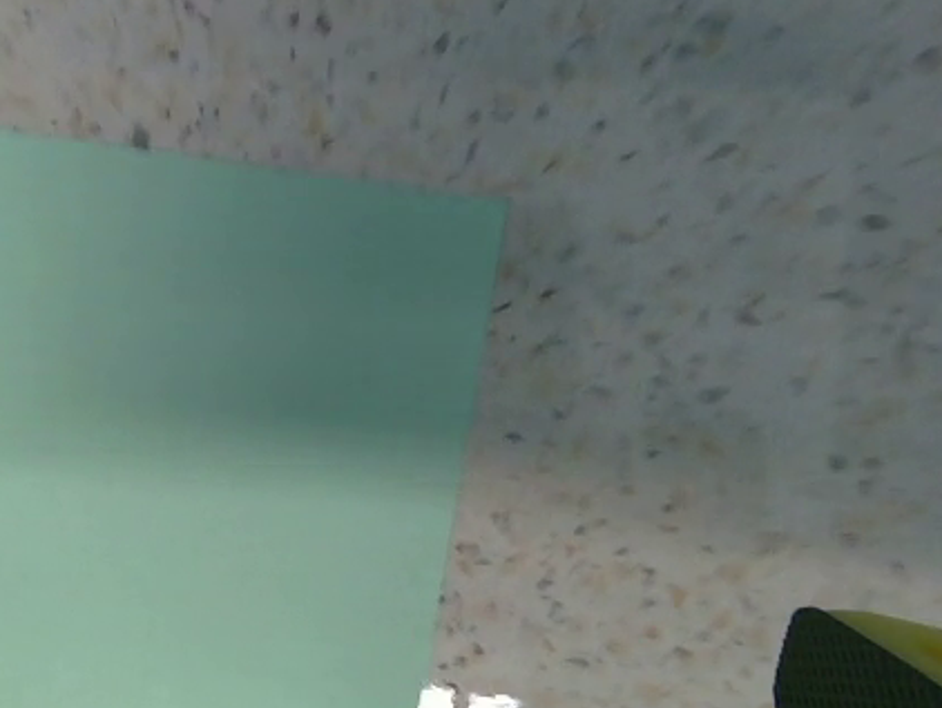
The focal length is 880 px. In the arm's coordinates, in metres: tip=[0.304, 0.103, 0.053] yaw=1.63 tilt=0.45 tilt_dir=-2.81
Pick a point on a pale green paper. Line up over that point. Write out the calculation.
Pale green paper: pixel (112, 409)
Where the gripper would land: (397, 539)
Error right in the picture: about -0.048 m
Error up in the picture: about 0.020 m
Picture right, in the arm's axes = (cos(yaw), sin(yaw)) = (cos(1.63), sin(1.63)) = (-0.059, 0.998)
Picture up, in the arm's axes = (-sin(yaw), cos(yaw)) = (-0.998, -0.059)
Move = error right * picture right + error up * picture up = -0.048 * (-0.059, 0.998) + 0.020 * (-0.998, -0.059) = (-0.017, -0.049) m
Goal = tip + move = (0.304, 0.103) + (-0.017, -0.049) = (0.287, 0.054) m
Length of the move = sqrt((-0.017)^2 + (-0.049)^2) = 0.052 m
Lined up before moving (within 0.02 m)? 0.052 >= 0.02, so no
